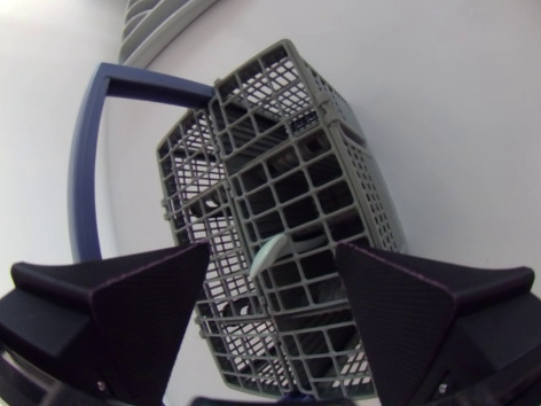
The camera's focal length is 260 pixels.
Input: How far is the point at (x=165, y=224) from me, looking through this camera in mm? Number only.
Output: 407
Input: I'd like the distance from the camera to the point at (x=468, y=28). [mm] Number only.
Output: 153
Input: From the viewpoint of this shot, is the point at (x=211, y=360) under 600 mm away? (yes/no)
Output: Yes
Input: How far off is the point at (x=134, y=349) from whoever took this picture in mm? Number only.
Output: 54
